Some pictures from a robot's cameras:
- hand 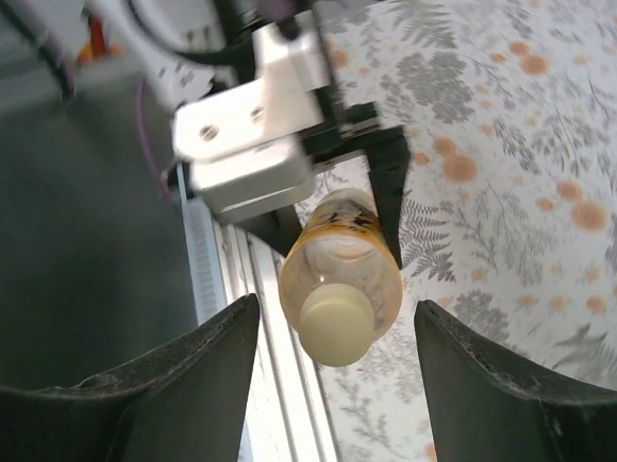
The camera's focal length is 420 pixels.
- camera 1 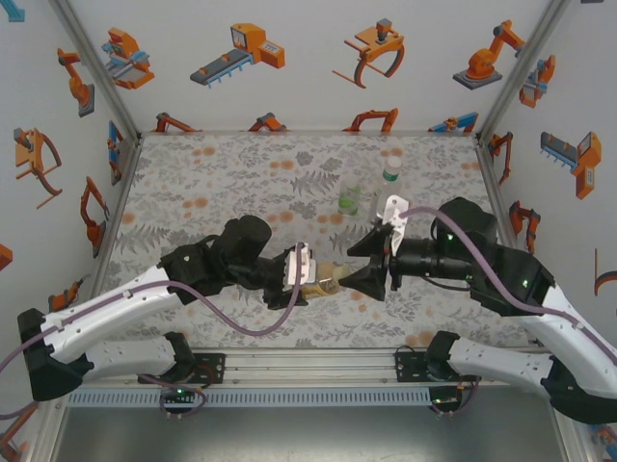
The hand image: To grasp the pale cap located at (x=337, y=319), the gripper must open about 3.1 centimetres.
